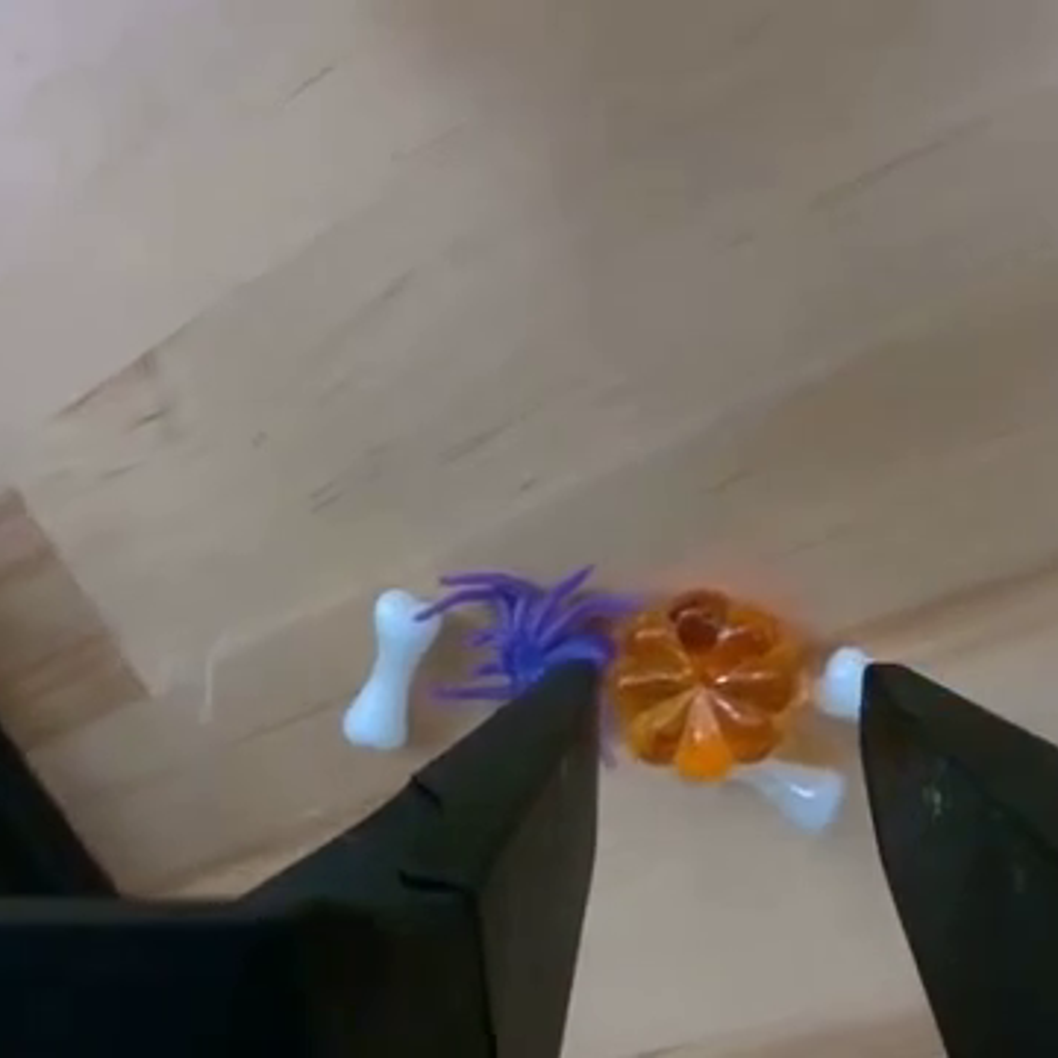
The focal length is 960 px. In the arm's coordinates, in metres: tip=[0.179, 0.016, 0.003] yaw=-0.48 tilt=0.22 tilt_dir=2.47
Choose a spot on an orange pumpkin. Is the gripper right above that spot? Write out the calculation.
Orange pumpkin: pixel (700, 680)
Spot straight below the gripper: (743, 672)
Error right in the image ~ -0.005 m
Error up in the image ~ -0.001 m
Image right, in the arm's axes = (cos(yaw), sin(yaw)) = (cos(-0.48), sin(-0.48)) = (0.887, -0.462)
Image up, in the arm's axes = (-sin(yaw), cos(yaw)) = (0.462, 0.887)
Move = error right * image right + error up * image up = -0.005 * (0.887, -0.462) + (-0.001) * (0.462, 0.887) = (-0.005, 0.001) m
New position = tip + move = (0.179, 0.016) + (-0.005, 0.001) = (0.174, 0.017) m
Distance to move = sqrt((-0.005)**2 + 0.001**2) = 0.005 m
Lined up (within 0.02 m)? 0.005 < 0.02, so yes
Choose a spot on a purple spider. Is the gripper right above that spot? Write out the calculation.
Purple spider: pixel (521, 624)
Spot straight below the gripper: (743, 672)
Error right in the image ~ -0.032 m
Error up in the image ~ -0.001 m
Image right, in the arm's axes = (cos(yaw), sin(yaw)) = (cos(-0.48), sin(-0.48)) = (0.887, -0.462)
Image up, in the arm's axes = (-sin(yaw), cos(yaw)) = (0.462, 0.887)
Move = error right * image right + error up * image up = -0.032 * (0.887, -0.462) + (-0.001) * (0.462, 0.887) = (-0.029, 0.014) m
New position = tip + move = (0.179, 0.016) + (-0.029, 0.014) = (0.150, 0.030) m
Distance to move = sqrt((-0.029)**2 + 0.014**2) = 0.032 m
Lined up (within 0.02 m)? 0.032 >= 0.02, so no
